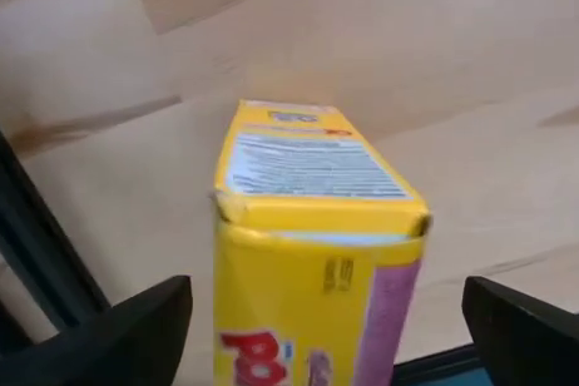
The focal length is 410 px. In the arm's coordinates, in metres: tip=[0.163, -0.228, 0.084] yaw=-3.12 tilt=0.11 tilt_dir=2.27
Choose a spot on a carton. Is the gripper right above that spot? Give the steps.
Carton: pixel (322, 223)
Going straight down, the gripper lands at: (333, 295)
Gap right in the image ≈ -0.006 m
Gap up in the image ≈ 0.033 m
Image right, in the arm's axes = (cos(yaw), sin(yaw)) = (cos(-3.12), sin(-3.12)) = (-1.000, -0.022)
Image up, in the arm's axes = (-sin(yaw), cos(yaw)) = (0.022, -1.000)
Move = gap right × image right + gap up × image up = -0.006 × (-1.000, -0.022) + 0.033 × (0.022, -1.000) = (0.007, -0.033) m
Target = tip + move = (0.163, -0.228) + (0.007, -0.033) = (0.170, -0.261) m
Distance to move = √(0.007² + (-0.033)²) = 0.034 m
Lined up (within 0.02 m)? 0.034 ≥ 0.02, so no
